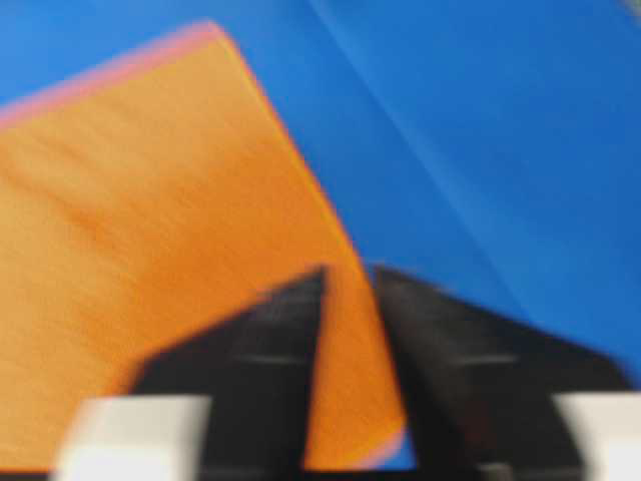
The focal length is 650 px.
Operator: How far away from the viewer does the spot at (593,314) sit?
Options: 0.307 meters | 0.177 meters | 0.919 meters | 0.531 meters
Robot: 0.307 meters
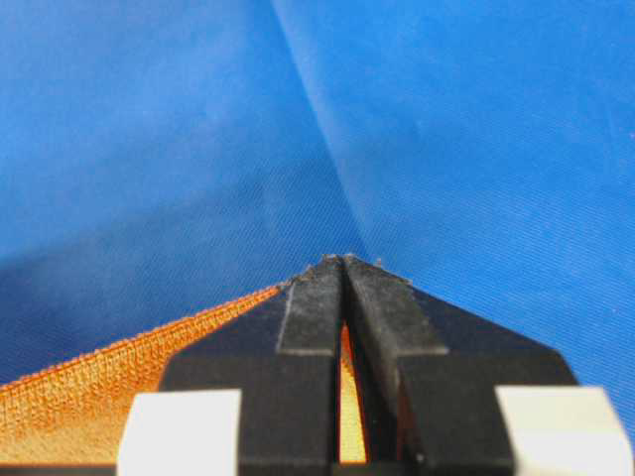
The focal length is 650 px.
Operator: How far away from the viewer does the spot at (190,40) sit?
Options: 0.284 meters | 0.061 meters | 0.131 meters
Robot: 0.284 meters
